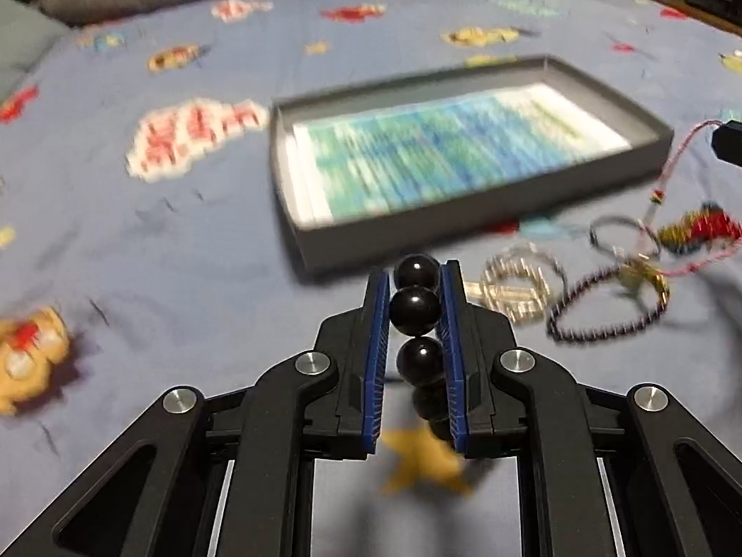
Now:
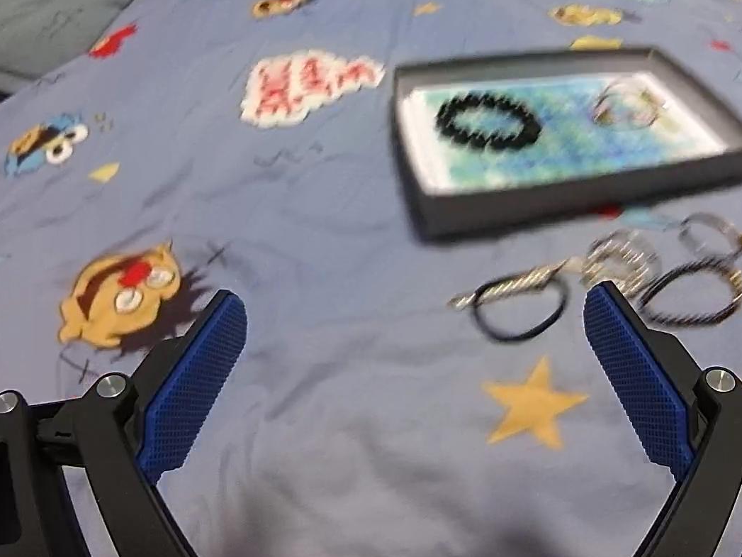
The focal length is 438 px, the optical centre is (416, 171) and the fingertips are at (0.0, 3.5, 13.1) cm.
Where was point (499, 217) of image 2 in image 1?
[383, 246]
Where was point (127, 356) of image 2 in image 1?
[24, 420]
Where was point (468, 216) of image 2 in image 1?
[347, 248]
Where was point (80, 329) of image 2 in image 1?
out of view
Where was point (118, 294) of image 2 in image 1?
[10, 358]
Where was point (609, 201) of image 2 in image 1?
[506, 215]
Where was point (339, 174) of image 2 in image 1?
[219, 220]
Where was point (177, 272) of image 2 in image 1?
[63, 333]
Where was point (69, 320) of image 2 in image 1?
out of view
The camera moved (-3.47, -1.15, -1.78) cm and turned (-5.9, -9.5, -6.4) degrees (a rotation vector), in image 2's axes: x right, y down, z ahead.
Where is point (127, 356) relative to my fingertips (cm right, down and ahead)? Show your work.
Same point in image 1: (24, 420)
Lens distortion: too large to triangulate
Estimated depth ≈ 19.3 cm
Right of the camera ≈ -16.4 cm
Down from the camera ≈ 10.6 cm
Offset = (right, down, depth) - fingertips = (-16.4, 10.6, 19.3) - (0.0, 3.5, 13.1) = (-16.4, 7.1, 6.2) cm
Between the fingers? no
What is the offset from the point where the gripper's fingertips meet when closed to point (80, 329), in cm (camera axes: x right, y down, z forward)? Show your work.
Same point in image 1: out of view, so can't triangulate
Estimated depth ≈ 19.6 cm
Right of the camera ≈ -20.6 cm
Down from the camera ≈ 9.7 cm
Offset = (right, down, depth) - fingertips = (-20.6, 9.7, 19.6) - (0.0, 3.5, 13.1) = (-20.6, 6.2, 6.5) cm
Between the fingers? no
